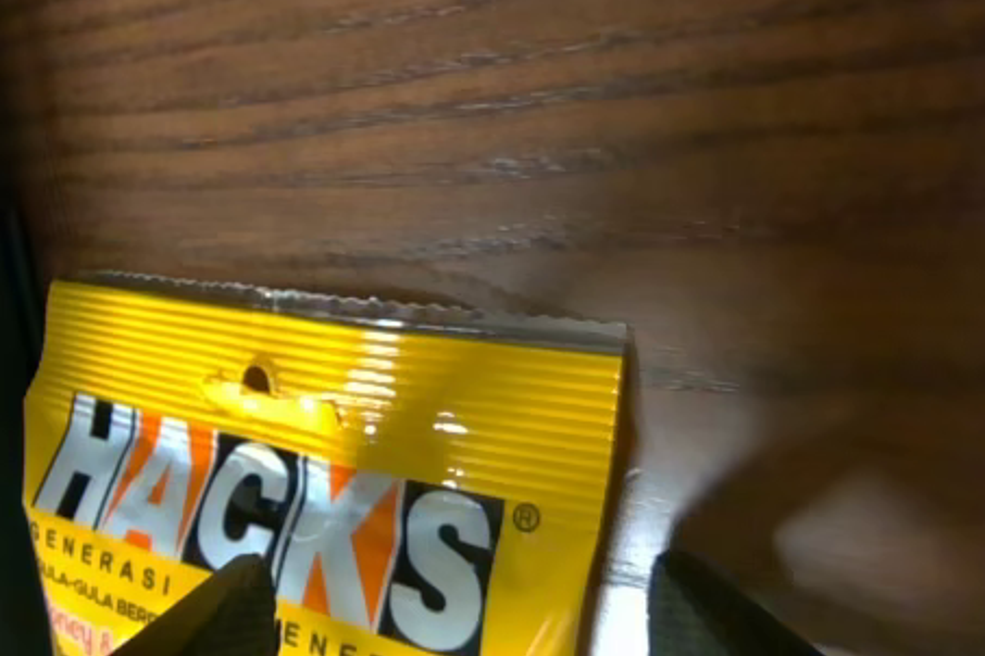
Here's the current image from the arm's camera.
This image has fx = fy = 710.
### What move in the plane perpendicular to the gripper's axis makes the tool tip face the yellow snack pack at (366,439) head-on? No need to be exact. Reply in plain English.
Shift it 1 cm left and 2 cm up.

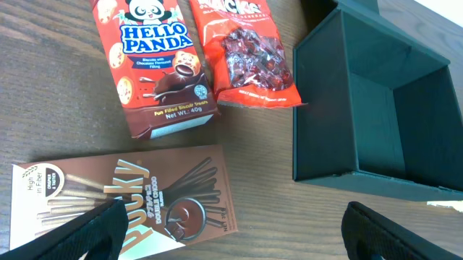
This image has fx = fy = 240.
### What move in the plane perpendicular to the gripper's axis makes the tool tip face the Hello Panda pack at (166,96) head-on? No need to be exact. Reply in plain English.
Shift it 5 cm left and 1 cm up.

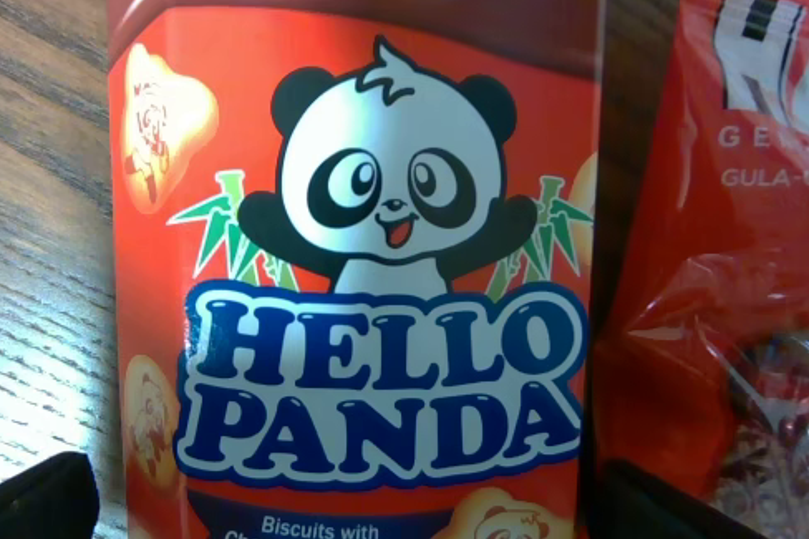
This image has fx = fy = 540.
### What move in the plane perpendicular to the gripper's axis makes the tool tip face the Hello Panda pack at (355,130) head-on? No need to be exact. Reply in plain English.
Shift it 0 cm right and 6 cm up.

